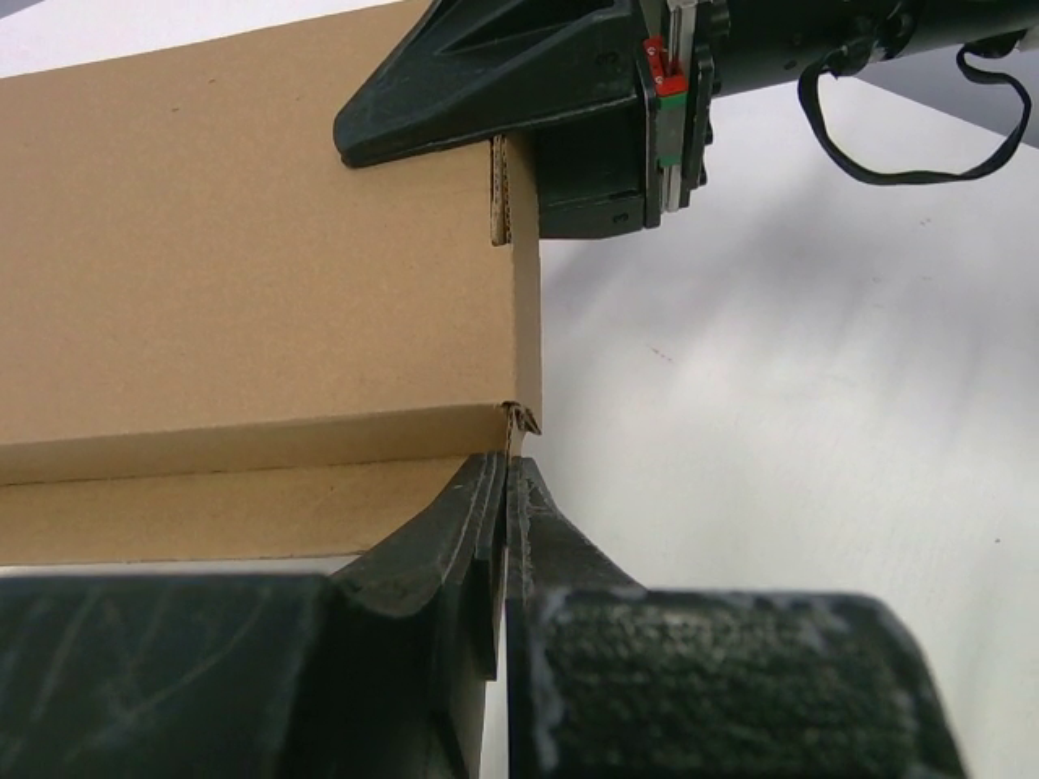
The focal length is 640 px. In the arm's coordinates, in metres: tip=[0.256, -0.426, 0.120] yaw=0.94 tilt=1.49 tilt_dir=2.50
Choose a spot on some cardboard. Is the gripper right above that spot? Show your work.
Cardboard: at (229, 301)
Spot straight below the gripper: (498, 599)
Offset right in the picture ≈ -0.075 m
Offset up in the picture ≈ 0.043 m
Picture right, in the arm's axes = (cos(yaw), sin(yaw)) = (cos(0.94), sin(0.94)) = (0.590, 0.808)
Picture up, in the arm's axes = (-sin(yaw), cos(yaw)) = (-0.808, 0.590)
Move = offset right × picture right + offset up × picture up = -0.075 × (0.590, 0.808) + 0.043 × (-0.808, 0.590) = (-0.079, -0.035) m
Target = tip + move = (0.256, -0.426) + (-0.079, -0.035) = (0.177, -0.461) m
Length of the move = √((-0.079)² + (-0.035)²) = 0.086 m
Lined up (within 0.02 m)? 0.086 ≥ 0.02, so no
